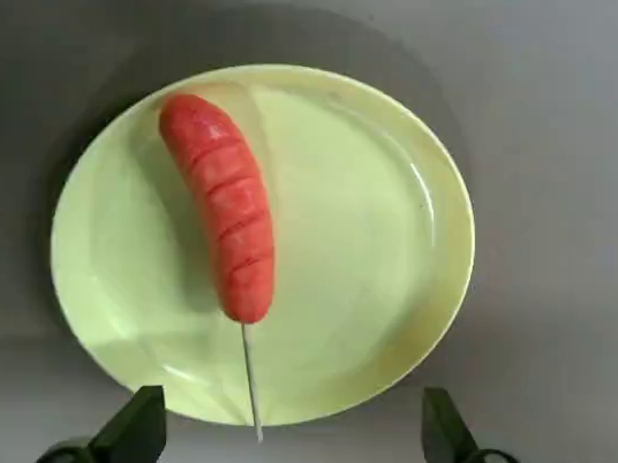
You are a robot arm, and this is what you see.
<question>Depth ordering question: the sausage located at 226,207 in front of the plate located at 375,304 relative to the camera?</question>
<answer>yes</answer>
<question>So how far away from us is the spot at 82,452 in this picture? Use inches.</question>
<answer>The camera is 4.0 inches from the spot at 82,452.</answer>
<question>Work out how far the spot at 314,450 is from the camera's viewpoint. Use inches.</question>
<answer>Roughly 11.3 inches.</answer>
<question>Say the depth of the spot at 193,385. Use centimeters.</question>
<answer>Estimated at 24.0 centimeters.</answer>
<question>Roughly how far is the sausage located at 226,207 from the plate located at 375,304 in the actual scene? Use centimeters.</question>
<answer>The distance is about 10.2 centimeters.</answer>
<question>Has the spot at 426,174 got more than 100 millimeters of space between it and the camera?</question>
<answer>yes</answer>
